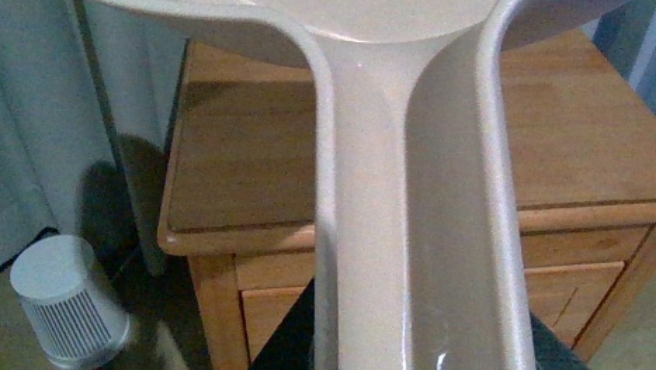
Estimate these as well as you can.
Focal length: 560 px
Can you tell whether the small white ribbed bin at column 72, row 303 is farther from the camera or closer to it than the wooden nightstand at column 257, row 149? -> farther
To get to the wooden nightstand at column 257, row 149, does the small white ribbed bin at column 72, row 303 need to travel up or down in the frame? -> up
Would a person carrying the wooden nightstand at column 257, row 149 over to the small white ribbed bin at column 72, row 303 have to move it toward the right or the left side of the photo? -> left
